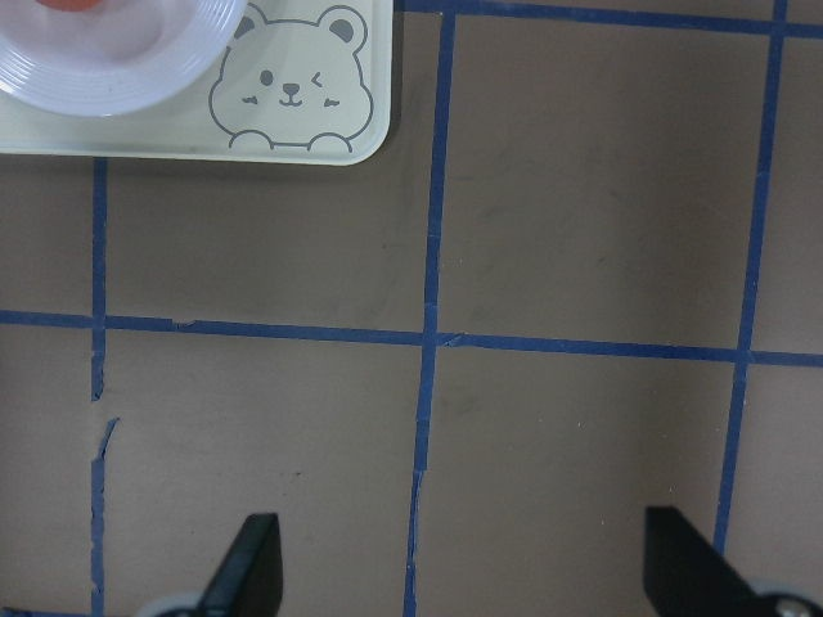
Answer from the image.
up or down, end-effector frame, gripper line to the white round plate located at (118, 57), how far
up 211 mm
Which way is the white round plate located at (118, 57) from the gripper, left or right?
left
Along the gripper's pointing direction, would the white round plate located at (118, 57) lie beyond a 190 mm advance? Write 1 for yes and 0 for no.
1
